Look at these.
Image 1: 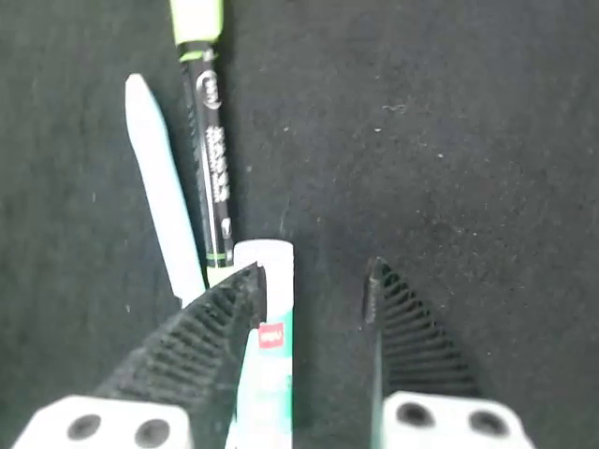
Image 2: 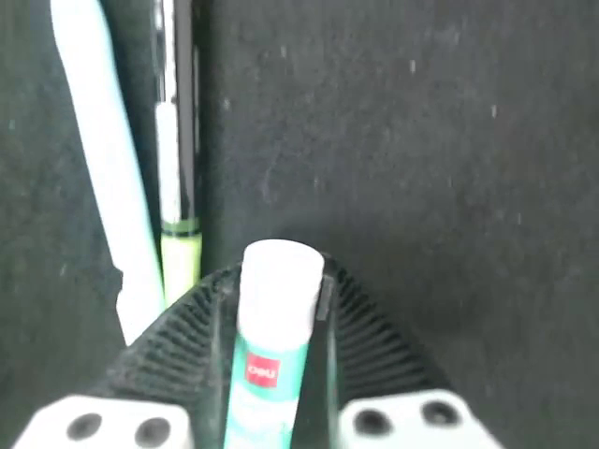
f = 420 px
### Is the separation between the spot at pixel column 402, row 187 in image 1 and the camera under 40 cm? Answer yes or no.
Yes

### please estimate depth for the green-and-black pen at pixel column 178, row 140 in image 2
The green-and-black pen at pixel column 178, row 140 in image 2 lies at roughly 11.1 cm from the camera.

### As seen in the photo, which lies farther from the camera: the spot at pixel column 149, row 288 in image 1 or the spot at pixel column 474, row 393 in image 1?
Measured from the camera, the farther of the spot at pixel column 149, row 288 in image 1 and the spot at pixel column 474, row 393 in image 1 is the spot at pixel column 149, row 288 in image 1.

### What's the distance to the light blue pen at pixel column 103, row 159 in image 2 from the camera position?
The depth of the light blue pen at pixel column 103, row 159 in image 2 is 11.2 cm.

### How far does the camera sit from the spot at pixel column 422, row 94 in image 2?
The spot at pixel column 422, row 94 in image 2 appears at a camera distance of 11.2 cm.

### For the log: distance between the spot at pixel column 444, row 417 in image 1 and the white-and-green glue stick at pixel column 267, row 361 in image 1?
The straight-line distance between the spot at pixel column 444, row 417 in image 1 and the white-and-green glue stick at pixel column 267, row 361 in image 1 is 7.3 cm.

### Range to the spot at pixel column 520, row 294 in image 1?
The spot at pixel column 520, row 294 in image 1 appears at a camera distance of 16.0 cm.

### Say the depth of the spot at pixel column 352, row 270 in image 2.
The distance from the camera to the spot at pixel column 352, row 270 in image 2 comes out to 12.9 cm.

